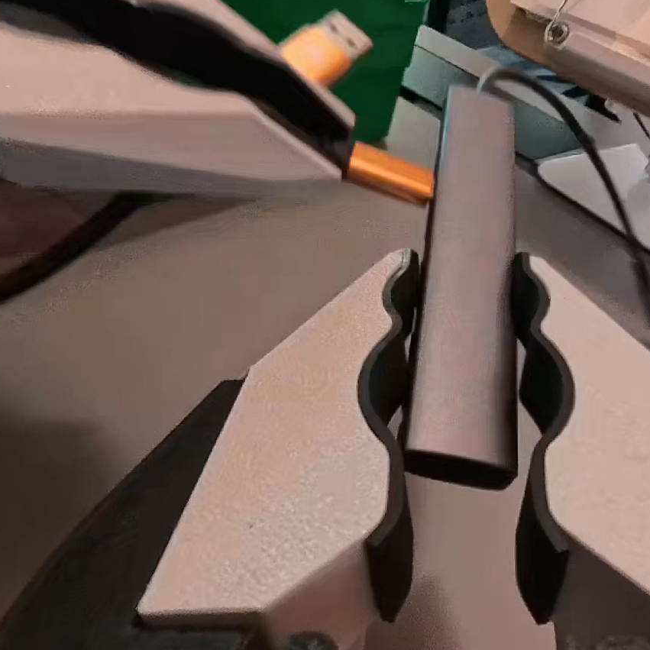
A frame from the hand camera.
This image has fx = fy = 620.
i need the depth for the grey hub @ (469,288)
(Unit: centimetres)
13 cm
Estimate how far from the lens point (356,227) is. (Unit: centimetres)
33 cm
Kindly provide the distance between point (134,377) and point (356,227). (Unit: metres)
0.14 m
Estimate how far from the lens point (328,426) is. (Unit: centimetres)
9 cm
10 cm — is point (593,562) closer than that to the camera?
Yes
